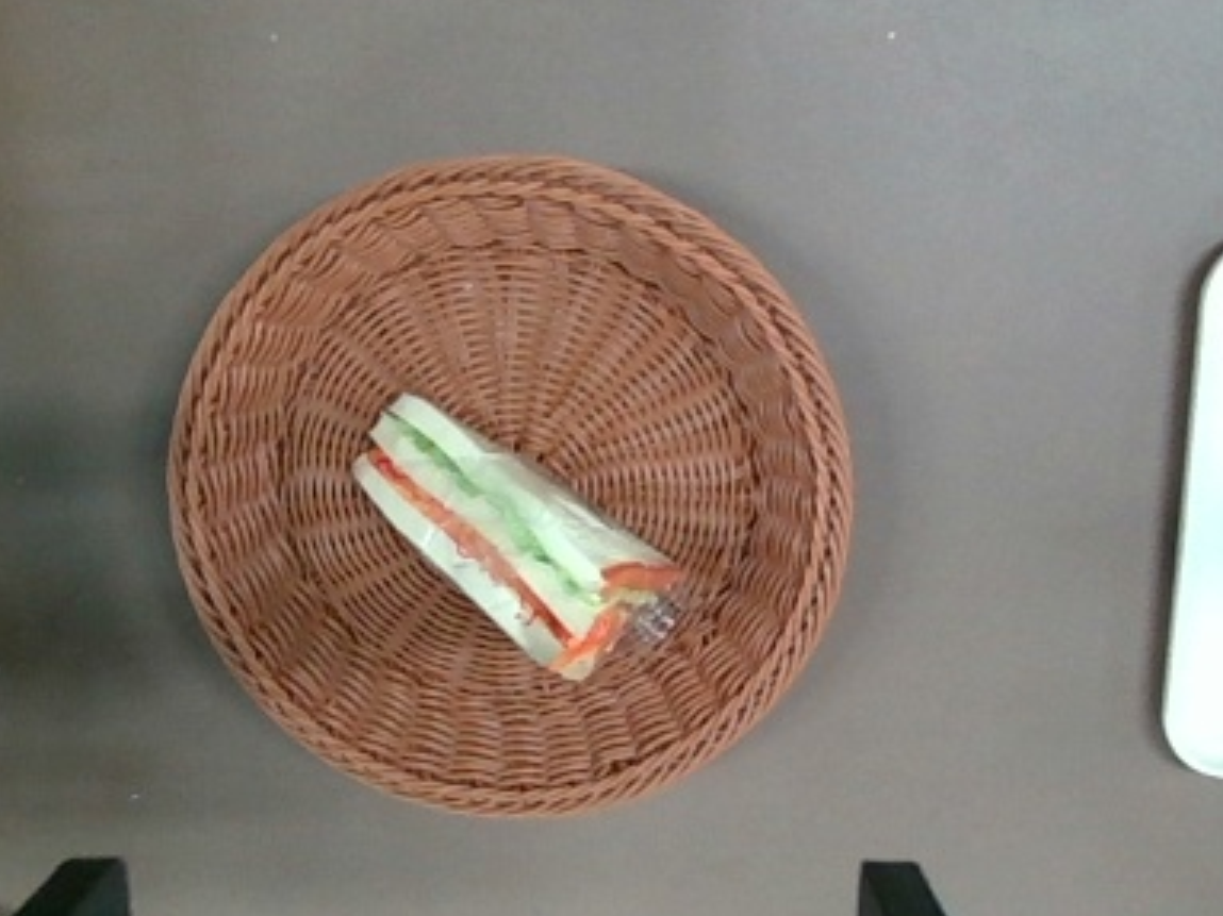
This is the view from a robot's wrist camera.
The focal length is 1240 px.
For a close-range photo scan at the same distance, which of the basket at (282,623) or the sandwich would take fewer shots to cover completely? the sandwich
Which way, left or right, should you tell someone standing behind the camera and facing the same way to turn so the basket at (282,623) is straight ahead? left
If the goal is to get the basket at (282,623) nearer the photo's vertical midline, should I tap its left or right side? left
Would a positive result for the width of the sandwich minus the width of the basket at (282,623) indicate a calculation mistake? yes
